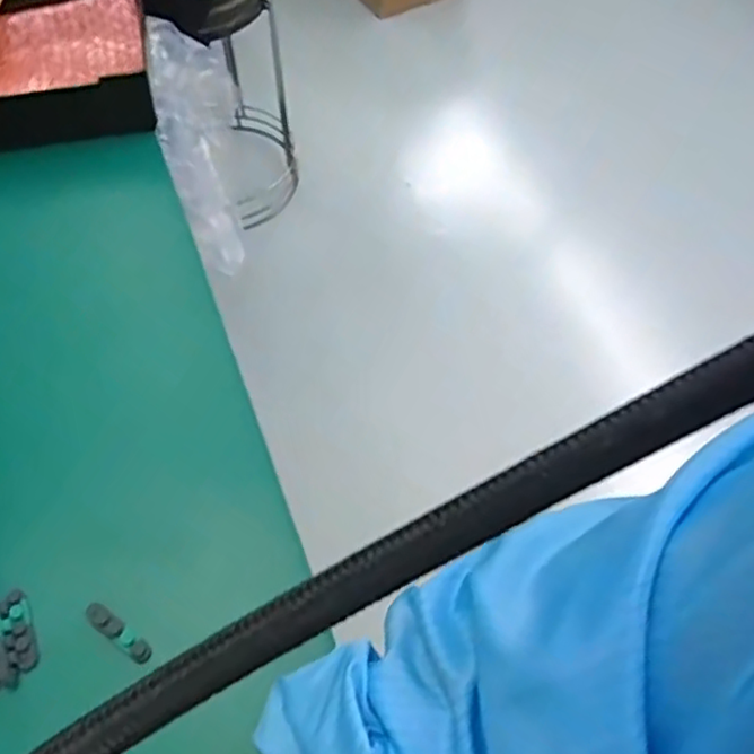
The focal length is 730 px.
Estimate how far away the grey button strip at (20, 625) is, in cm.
38.9
